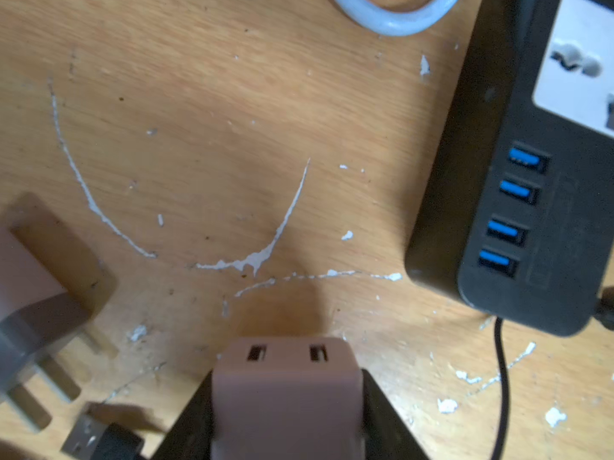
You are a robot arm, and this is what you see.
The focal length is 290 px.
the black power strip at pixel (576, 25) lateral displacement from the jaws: 9 centimeters right.
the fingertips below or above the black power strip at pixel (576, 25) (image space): Below.
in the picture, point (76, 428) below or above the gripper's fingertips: Below.
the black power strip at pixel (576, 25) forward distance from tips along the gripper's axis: 4 centimeters.
